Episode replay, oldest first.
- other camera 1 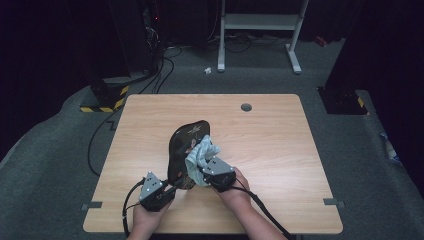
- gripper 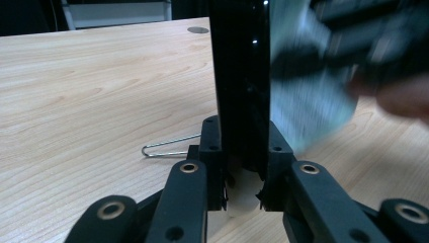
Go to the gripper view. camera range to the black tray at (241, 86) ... 0.067 meters
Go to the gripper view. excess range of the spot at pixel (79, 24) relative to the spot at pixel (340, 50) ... 1.406 meters
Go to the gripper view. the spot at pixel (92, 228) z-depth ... 0.052 meters
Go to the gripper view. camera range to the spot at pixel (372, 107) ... 0.307 meters
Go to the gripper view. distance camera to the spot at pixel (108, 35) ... 0.424 meters
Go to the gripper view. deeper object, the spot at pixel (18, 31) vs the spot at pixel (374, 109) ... the spot at pixel (18, 31)
